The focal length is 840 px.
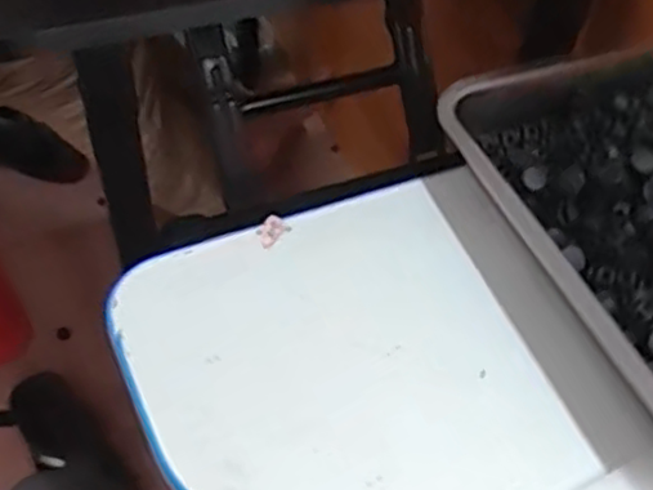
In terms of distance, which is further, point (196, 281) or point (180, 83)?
point (180, 83)

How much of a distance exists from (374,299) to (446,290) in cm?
4.5

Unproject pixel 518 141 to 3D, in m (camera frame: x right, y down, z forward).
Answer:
(0.130, -0.068, 0.569)

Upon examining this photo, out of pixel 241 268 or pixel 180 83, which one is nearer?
pixel 241 268

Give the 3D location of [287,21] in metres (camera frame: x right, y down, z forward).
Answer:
(-0.063, -0.379, 1.503)

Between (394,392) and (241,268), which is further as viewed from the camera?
(241,268)

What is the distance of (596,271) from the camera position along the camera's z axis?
1.574 ft

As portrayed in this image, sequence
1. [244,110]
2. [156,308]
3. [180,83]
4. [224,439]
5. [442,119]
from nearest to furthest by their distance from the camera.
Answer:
[224,439] < [156,308] < [442,119] < [244,110] < [180,83]

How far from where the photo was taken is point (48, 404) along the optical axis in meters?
1.20

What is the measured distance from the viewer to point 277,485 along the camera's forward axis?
0.43 meters

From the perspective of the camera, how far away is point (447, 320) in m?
0.50

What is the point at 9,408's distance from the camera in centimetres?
118.3

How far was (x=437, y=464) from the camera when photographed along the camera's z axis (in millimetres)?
438

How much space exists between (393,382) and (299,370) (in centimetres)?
5.4

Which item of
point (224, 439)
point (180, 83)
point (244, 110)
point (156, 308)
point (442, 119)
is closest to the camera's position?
point (224, 439)

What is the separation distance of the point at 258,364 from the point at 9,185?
1109 mm

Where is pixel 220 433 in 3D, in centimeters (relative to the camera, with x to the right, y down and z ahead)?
(-5.6, 10.1, 44.4)

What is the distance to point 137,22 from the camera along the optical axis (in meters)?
0.51

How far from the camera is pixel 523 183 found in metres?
0.54

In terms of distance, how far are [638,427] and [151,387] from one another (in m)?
0.27

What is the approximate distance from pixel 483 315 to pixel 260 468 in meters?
0.16

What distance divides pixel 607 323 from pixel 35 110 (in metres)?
0.79

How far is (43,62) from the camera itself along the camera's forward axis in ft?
3.12
